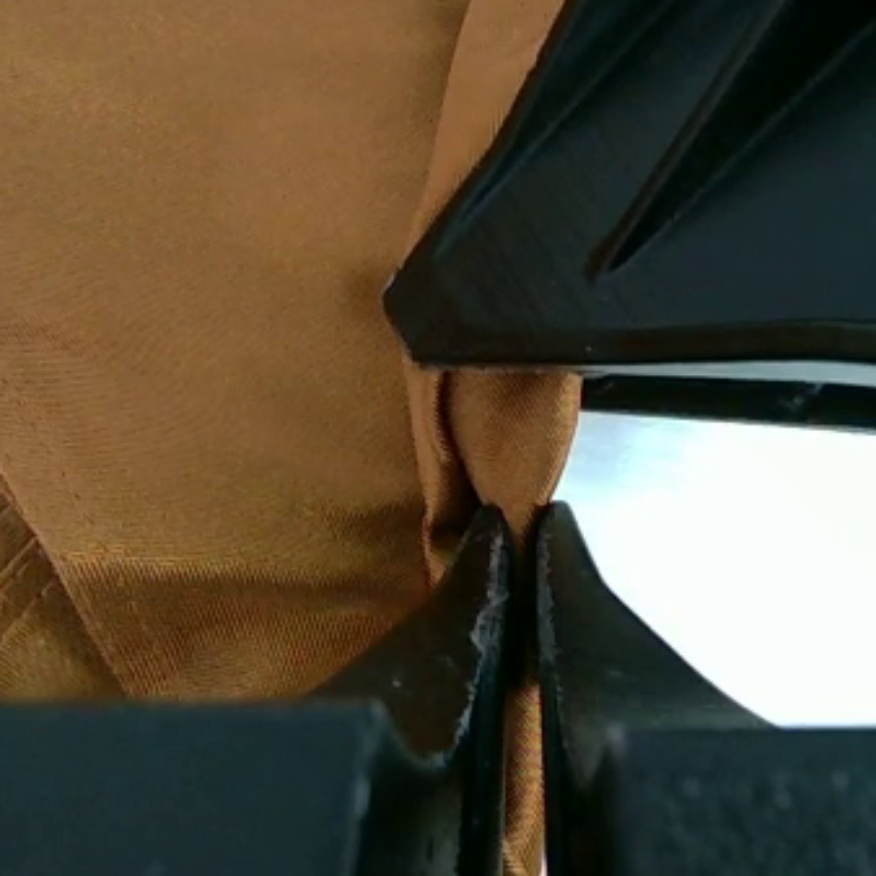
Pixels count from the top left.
Q1. gripper to the cloth @ (92, 84): go left or go right?
[A] right
[B] left
A1. B

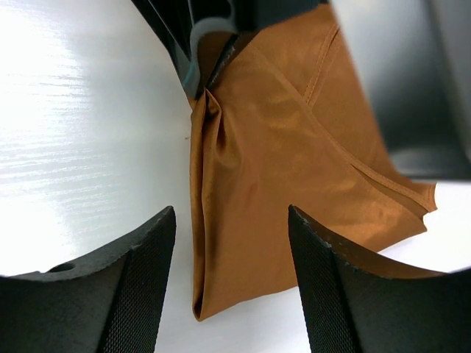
Q2. gripper to the cloth @ (285, 134): go left or go right?
[A] right
[B] left
A2. A

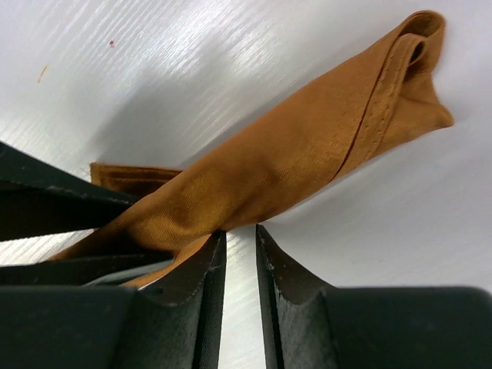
Q3. gripper to the cloth @ (374, 103): go left or go right?
[A] right
[B] left
A3. A

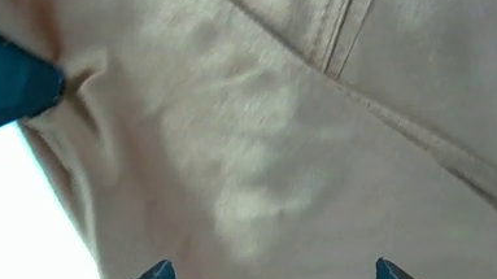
Q4. gripper to the cloth @ (326, 82): go left or go right?
[A] left
[B] right
A4. B

